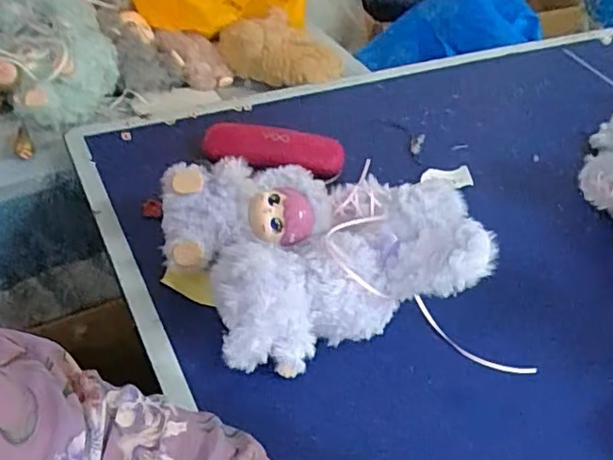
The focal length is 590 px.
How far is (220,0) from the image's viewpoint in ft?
2.47

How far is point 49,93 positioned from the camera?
658 mm

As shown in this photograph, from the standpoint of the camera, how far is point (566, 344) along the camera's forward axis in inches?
20.60

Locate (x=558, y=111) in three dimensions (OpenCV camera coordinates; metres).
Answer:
(0.349, -0.163, 0.813)

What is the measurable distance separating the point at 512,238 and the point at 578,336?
0.13 m

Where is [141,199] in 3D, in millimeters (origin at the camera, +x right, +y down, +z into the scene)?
(-162, -30, 578)

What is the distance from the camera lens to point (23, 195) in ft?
2.06

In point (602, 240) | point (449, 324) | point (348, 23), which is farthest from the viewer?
point (348, 23)

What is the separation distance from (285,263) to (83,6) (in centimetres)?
46.6

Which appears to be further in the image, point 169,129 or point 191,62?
point 191,62

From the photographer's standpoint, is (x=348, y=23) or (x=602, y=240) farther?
(x=348, y=23)

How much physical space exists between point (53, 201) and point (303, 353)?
1.183ft

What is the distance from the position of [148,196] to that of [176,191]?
0.333 feet

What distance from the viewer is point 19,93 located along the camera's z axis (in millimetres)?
657

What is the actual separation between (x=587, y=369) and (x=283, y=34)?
1.707ft

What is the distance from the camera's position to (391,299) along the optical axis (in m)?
0.48

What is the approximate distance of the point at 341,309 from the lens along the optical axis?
0.46m

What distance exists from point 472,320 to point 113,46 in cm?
51.5

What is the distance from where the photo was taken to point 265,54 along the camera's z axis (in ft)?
2.48

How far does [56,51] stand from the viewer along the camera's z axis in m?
0.67

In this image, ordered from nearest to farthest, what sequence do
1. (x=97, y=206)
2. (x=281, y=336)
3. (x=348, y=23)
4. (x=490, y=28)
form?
(x=281, y=336), (x=97, y=206), (x=490, y=28), (x=348, y=23)

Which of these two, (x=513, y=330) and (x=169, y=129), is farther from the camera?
(x=169, y=129)

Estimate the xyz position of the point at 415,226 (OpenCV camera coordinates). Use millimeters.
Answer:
(89, -3, 480)
